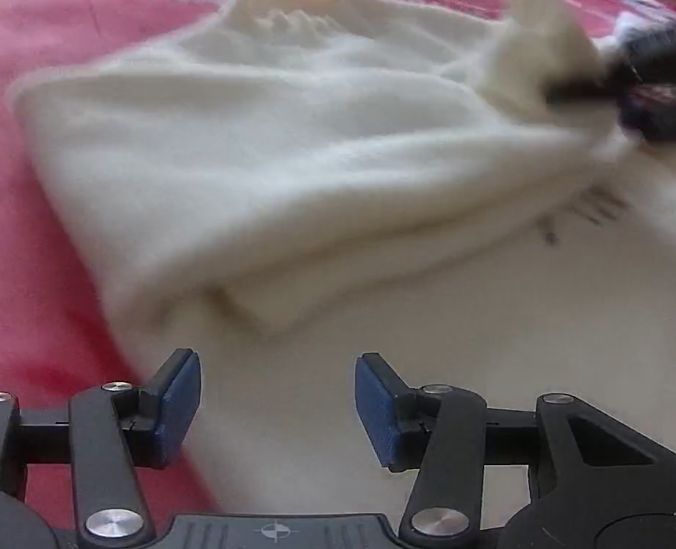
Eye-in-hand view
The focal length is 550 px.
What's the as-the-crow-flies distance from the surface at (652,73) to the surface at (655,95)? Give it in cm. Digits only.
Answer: 1.8
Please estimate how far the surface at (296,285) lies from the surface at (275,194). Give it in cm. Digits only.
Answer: 3.7
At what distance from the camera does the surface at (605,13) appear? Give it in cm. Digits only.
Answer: 71.6
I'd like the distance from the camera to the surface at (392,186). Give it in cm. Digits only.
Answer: 22.8
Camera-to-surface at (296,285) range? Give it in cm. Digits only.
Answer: 21.6
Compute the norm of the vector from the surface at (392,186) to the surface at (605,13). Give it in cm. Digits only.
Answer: 72.9
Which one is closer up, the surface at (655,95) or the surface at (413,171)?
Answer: surface at (413,171)
